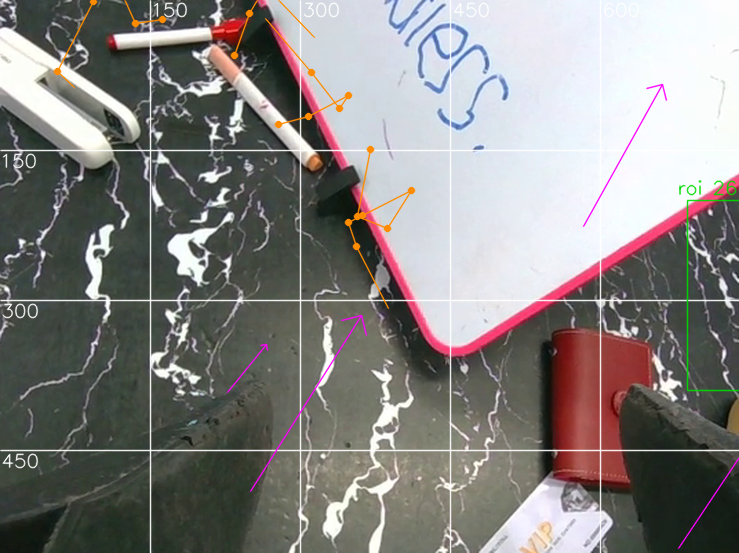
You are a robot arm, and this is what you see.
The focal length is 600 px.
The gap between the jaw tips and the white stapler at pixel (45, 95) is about 369 mm.
